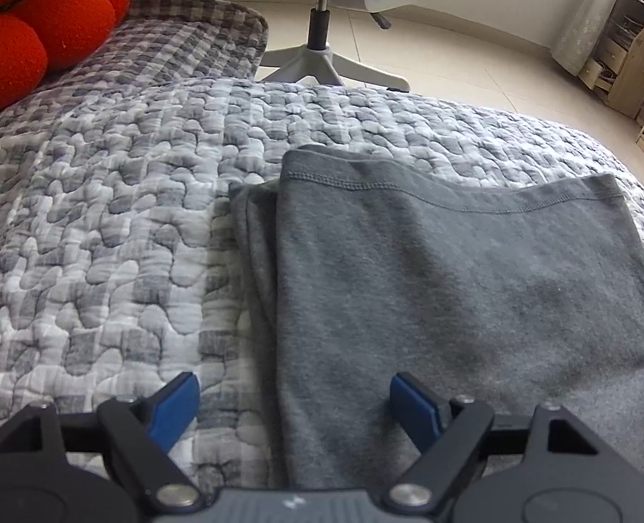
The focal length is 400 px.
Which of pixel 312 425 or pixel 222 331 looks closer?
pixel 312 425

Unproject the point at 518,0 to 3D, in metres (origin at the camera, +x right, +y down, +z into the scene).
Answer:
(1.121, -1.467, 1.674)

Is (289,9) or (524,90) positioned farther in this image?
(289,9)

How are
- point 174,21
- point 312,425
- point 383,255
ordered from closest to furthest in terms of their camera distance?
point 312,425 < point 383,255 < point 174,21

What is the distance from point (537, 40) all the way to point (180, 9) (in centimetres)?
221.4

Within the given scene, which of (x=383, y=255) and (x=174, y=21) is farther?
(x=174, y=21)

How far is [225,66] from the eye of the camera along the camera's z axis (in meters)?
0.50

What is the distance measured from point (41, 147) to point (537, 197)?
0.37 metres

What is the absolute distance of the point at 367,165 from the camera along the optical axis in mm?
225

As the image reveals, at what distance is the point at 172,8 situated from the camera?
0.50 meters

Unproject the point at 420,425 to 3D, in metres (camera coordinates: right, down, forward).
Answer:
(0.031, 0.050, 0.112)

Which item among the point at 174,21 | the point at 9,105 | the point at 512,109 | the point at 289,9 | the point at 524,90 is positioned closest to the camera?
the point at 9,105

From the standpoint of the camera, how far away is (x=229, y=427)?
0.503ft

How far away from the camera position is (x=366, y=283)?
18.9cm

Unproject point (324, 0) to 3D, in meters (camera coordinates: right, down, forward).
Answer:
(0.019, -0.679, 0.873)

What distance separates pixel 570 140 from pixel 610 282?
0.24 meters

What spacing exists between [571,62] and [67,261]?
2.48 meters

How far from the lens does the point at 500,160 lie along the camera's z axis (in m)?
0.31

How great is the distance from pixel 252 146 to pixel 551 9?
240.3cm

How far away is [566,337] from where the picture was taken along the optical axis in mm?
183

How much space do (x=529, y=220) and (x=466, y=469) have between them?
0.21 m

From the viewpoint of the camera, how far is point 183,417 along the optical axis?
0.12 metres

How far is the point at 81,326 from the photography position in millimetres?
167
